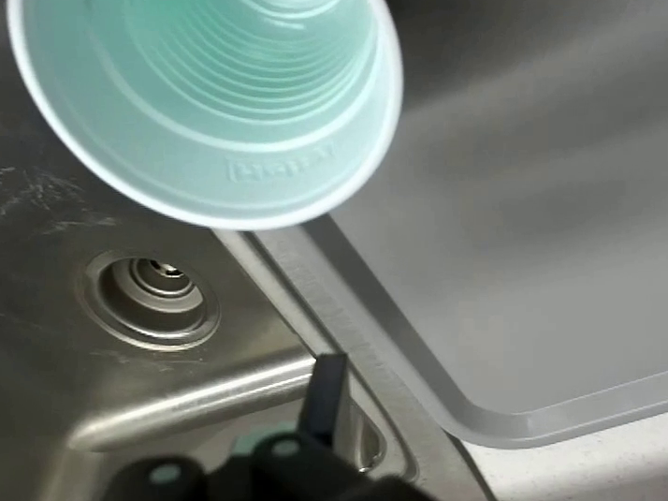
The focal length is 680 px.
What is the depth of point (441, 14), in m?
0.273
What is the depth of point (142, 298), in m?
0.606
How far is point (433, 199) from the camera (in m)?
0.335
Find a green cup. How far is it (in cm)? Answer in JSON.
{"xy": [213, 77], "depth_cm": 22.8}
